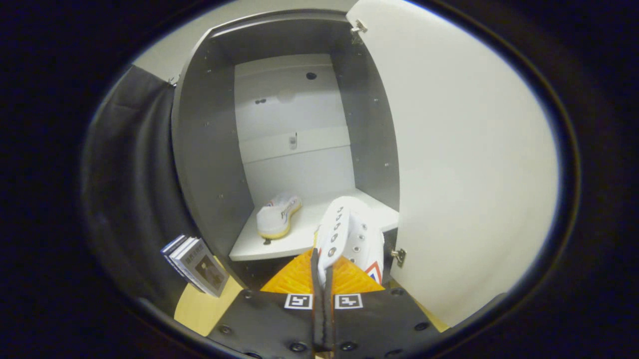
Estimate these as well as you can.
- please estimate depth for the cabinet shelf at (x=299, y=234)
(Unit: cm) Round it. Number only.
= 30
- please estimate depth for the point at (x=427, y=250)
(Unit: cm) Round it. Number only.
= 22
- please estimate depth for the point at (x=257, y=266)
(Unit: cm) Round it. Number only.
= 35
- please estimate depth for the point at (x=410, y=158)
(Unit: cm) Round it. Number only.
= 24
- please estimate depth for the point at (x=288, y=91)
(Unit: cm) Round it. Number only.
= 44
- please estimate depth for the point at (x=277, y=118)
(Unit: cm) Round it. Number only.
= 45
